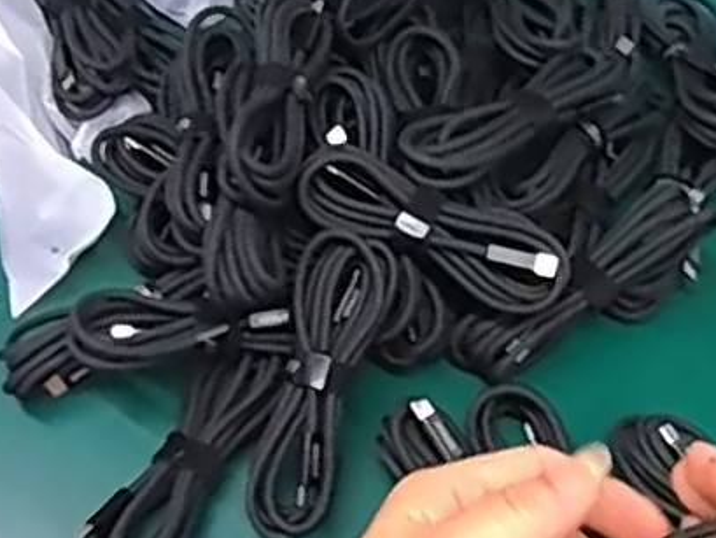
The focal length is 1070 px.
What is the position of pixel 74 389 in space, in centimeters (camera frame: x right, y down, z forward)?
(-11.6, 4.9, 43.9)

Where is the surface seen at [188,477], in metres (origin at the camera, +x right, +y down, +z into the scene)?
(-0.063, 0.077, 0.403)

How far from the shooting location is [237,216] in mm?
405

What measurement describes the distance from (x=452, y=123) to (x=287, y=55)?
0.073 m

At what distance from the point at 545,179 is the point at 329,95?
9.6cm

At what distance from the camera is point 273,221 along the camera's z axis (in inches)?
16.66

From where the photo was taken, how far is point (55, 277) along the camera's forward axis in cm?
45.7

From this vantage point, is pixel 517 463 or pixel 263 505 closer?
pixel 517 463

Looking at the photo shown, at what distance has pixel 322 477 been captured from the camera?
1.290 ft

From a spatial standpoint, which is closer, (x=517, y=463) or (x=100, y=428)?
(x=517, y=463)

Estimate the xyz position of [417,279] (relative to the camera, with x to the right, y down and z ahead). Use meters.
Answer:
(0.023, 0.004, 0.427)

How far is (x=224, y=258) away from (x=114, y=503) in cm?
9.7

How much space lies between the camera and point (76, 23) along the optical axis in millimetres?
494

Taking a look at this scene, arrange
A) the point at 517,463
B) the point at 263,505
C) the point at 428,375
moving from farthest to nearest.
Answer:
1. the point at 428,375
2. the point at 263,505
3. the point at 517,463

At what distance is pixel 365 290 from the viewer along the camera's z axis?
40.9 cm

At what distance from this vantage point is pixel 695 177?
477mm

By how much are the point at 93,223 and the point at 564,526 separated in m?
0.244

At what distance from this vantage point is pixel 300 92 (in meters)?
0.425

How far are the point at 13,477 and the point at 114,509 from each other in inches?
2.17

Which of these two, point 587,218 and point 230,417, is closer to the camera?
point 230,417

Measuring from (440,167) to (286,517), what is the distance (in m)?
0.143

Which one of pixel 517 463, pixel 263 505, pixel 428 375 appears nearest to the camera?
pixel 517 463

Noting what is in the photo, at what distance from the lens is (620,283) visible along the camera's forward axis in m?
0.424
